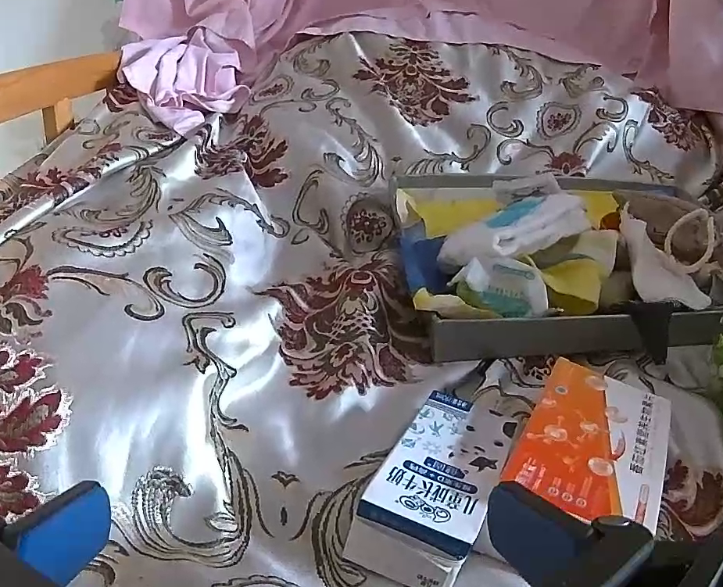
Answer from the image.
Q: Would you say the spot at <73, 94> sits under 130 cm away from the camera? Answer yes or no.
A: yes
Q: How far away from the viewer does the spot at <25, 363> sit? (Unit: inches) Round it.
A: 10 in
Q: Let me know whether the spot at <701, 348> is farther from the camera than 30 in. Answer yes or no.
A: no
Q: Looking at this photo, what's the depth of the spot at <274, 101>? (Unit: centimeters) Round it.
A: 72 cm
